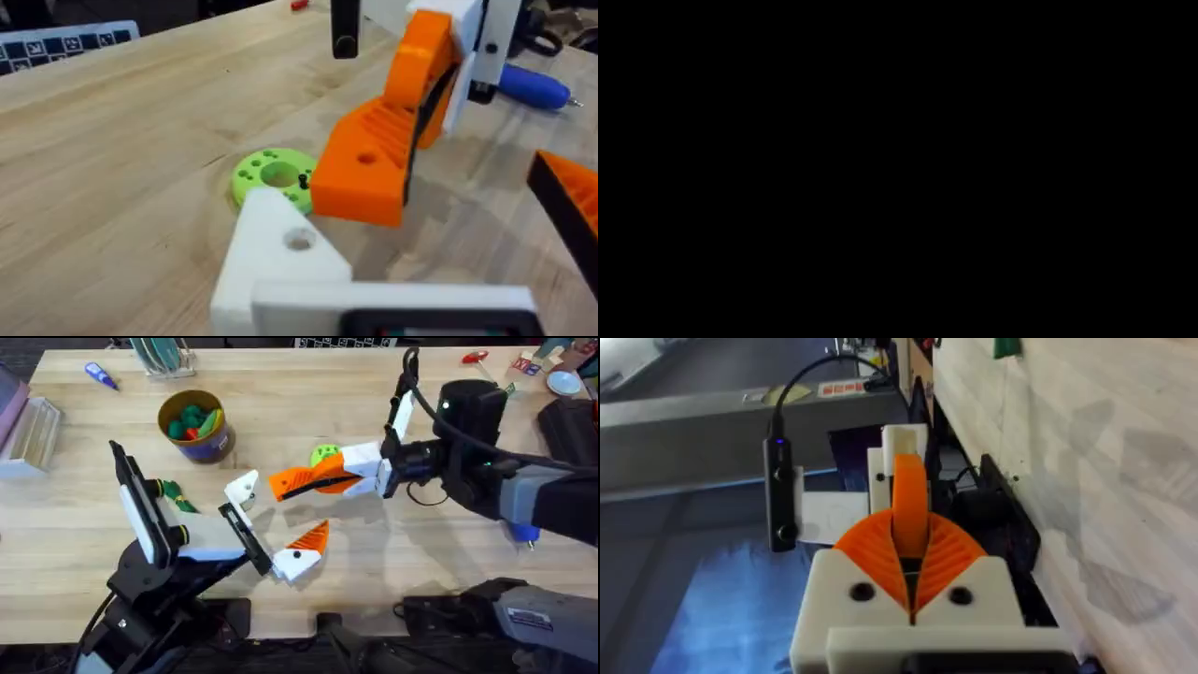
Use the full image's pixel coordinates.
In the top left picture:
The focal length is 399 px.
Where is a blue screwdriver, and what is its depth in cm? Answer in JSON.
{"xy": [532, 85], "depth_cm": 58.8}
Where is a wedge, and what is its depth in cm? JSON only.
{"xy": [368, 160], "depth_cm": 17.2}
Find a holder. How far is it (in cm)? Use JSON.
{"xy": [251, 176], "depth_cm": 38.2}
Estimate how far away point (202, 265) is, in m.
0.320
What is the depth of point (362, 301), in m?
0.086
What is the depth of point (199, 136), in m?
0.451
